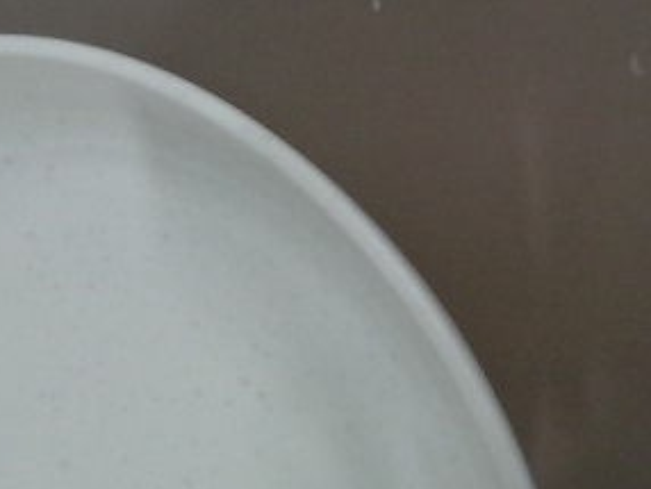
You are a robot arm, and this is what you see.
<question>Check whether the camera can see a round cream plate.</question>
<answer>Yes.</answer>
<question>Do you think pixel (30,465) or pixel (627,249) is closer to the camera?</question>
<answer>Pixel (627,249).</answer>
